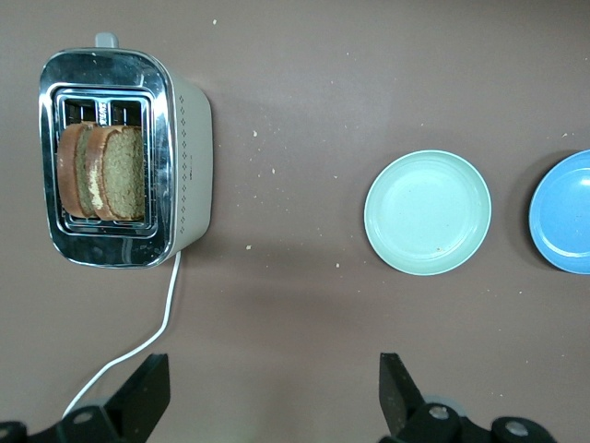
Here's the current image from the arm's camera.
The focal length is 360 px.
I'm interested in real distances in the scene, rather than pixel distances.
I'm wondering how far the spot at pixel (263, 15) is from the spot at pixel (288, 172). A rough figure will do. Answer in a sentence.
The estimated distance from the spot at pixel (263, 15) to the spot at pixel (288, 172) is 24 centimetres.
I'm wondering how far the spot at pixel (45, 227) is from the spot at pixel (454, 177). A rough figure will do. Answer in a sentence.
The estimated distance from the spot at pixel (45, 227) to the spot at pixel (454, 177) is 68 centimetres.
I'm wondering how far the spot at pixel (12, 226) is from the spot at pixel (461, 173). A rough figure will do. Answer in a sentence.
The estimated distance from the spot at pixel (12, 226) to the spot at pixel (461, 173) is 75 centimetres.
